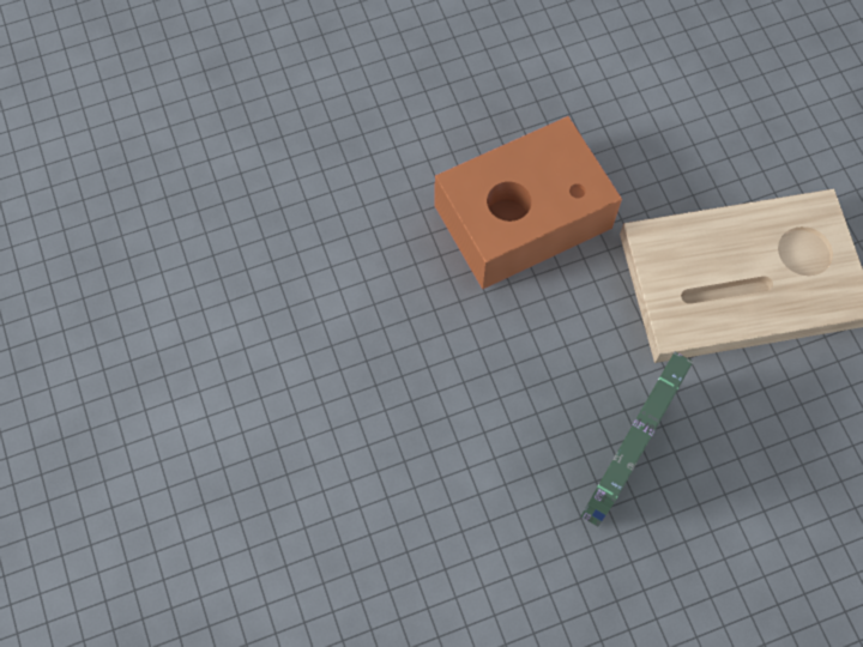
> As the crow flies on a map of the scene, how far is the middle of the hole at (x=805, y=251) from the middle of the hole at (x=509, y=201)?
165 millimetres.
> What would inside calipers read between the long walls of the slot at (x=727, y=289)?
9 millimetres.
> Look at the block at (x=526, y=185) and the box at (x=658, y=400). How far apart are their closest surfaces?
93 millimetres.
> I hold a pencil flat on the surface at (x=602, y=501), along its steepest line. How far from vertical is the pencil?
0°.
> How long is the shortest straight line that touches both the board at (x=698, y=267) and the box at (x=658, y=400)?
16 millimetres.
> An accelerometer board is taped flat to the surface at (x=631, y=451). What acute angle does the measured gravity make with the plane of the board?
90°.
